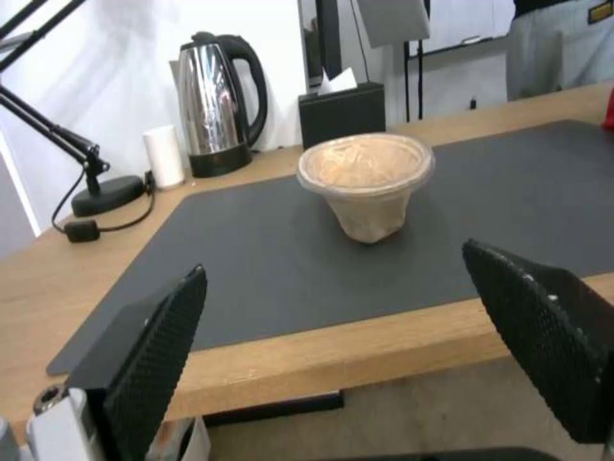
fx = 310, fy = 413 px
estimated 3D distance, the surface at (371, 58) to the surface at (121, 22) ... 92.3 inches.
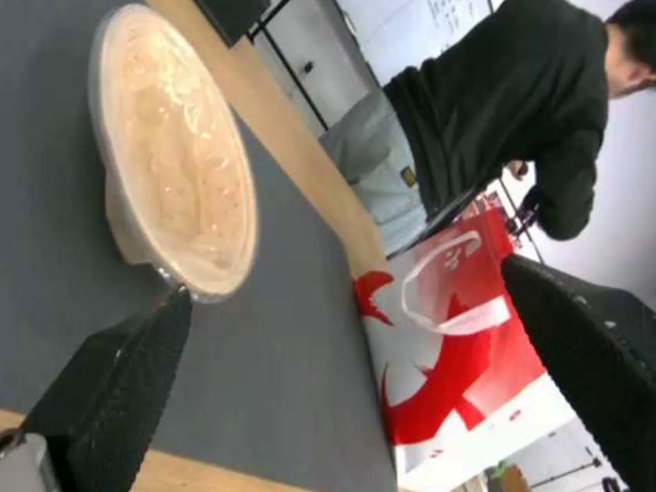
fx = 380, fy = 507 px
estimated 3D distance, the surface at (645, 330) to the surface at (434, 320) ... 19.5 inches.
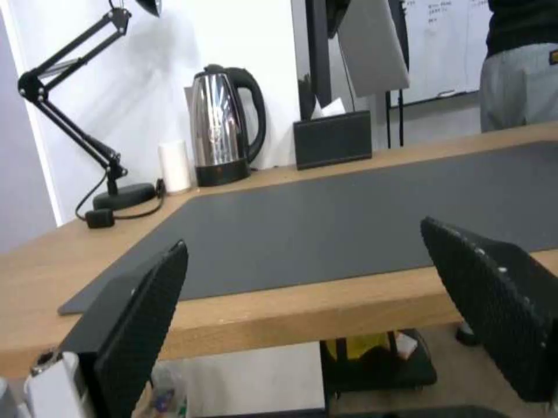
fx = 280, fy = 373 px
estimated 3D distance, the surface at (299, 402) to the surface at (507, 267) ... 42.5 inches.
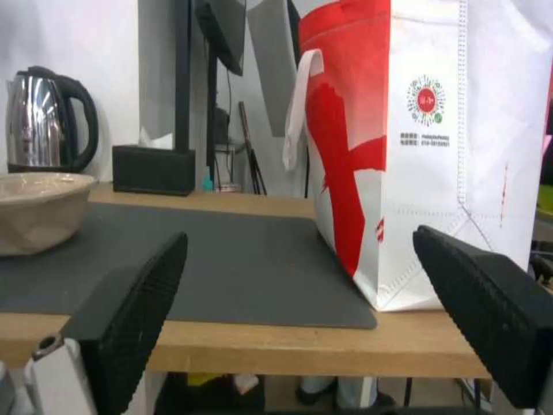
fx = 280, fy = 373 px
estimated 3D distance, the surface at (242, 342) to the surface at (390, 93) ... 10.0 inches.
